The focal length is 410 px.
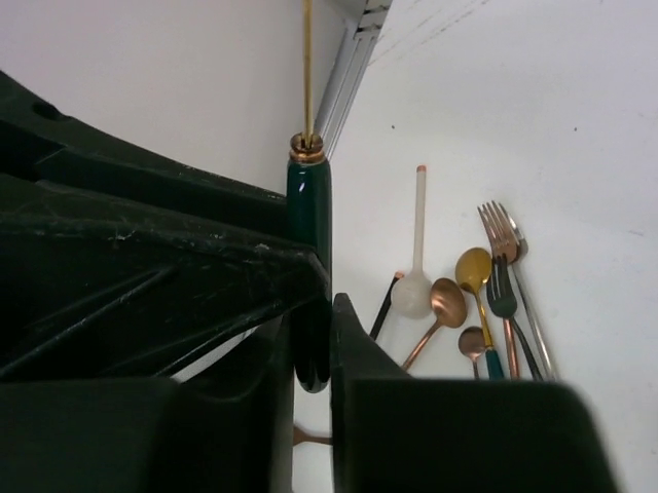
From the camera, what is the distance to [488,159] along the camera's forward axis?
41.8 centimetres

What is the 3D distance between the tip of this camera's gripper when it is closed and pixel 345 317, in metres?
0.04

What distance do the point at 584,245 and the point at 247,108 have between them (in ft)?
1.69

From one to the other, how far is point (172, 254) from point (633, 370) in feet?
1.12

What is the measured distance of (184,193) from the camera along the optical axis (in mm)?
104

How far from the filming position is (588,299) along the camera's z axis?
1.072ft

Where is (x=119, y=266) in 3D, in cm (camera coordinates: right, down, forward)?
(-4.6, 0.4, 8.7)

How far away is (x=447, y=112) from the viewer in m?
0.47

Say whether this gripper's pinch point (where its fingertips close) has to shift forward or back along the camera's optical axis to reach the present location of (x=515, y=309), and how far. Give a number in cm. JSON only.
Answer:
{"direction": "forward", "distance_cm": 20.0}

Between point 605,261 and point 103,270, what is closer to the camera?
point 103,270

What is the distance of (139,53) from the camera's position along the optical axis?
52.6 centimetres

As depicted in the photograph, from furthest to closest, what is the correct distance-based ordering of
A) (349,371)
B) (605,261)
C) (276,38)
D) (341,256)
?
(276,38) → (341,256) → (605,261) → (349,371)

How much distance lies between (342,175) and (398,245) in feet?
0.51

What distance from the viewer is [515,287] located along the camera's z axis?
367 mm

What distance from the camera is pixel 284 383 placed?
108mm

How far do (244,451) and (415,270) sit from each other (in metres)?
0.40

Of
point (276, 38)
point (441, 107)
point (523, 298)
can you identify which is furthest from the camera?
point (276, 38)

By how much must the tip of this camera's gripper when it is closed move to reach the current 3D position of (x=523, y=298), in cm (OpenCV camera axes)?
(17.4, 2.4, 20.5)

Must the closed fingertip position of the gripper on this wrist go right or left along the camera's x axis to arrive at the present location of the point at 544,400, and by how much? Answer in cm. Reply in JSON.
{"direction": "right", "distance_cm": 2.2}

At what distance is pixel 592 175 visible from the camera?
13.54 inches

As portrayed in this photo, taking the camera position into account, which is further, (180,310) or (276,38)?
(276,38)

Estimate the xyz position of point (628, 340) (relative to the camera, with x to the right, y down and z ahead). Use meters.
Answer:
(0.224, 0.069, 0.302)

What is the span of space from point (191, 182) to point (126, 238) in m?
0.03

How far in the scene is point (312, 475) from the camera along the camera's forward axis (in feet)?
1.63

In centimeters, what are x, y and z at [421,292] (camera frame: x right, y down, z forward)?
(9.4, 4.5, 42.4)

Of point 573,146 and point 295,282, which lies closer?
point 295,282

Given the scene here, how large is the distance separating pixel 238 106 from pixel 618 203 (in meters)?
0.52
